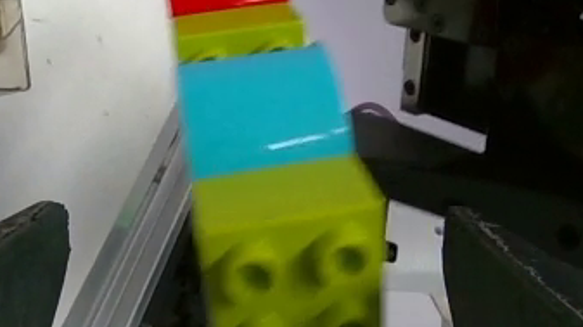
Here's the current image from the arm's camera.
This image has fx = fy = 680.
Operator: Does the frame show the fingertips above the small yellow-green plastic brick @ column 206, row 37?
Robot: No.
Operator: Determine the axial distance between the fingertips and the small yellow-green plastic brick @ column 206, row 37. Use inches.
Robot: 1.5 in in the pointing direction.
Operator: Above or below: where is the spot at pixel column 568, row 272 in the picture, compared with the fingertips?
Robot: The spot at pixel column 568, row 272 appears below the fingertips in the picture.
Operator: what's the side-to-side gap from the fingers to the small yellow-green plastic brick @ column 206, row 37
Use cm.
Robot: From here, 1.1 cm to the left.
